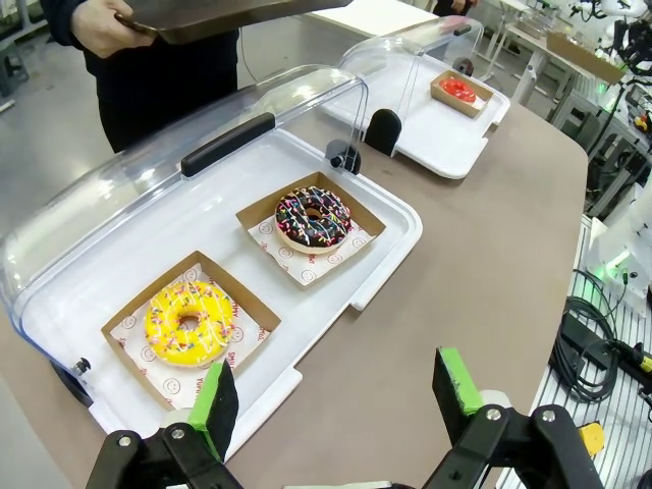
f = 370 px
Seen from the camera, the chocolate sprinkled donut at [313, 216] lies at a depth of 0.451 meters.
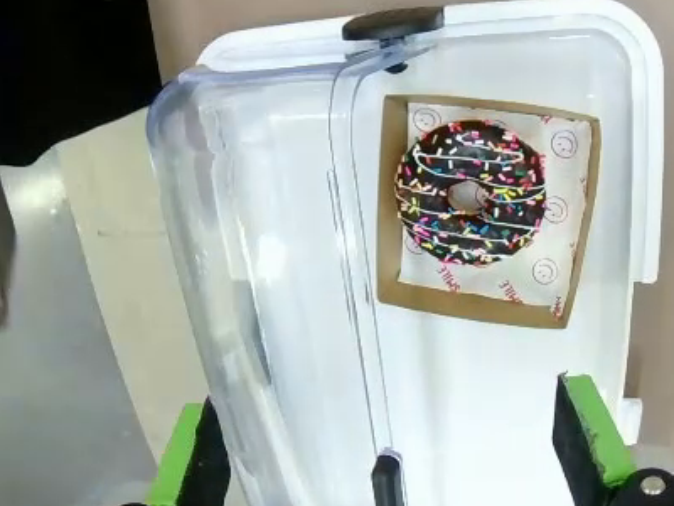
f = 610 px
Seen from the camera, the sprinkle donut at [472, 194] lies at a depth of 0.362 meters.
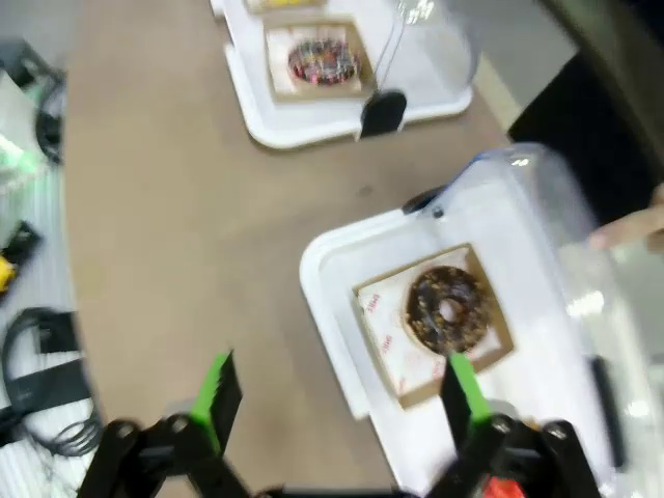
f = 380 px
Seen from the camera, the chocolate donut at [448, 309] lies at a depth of 0.371 meters.
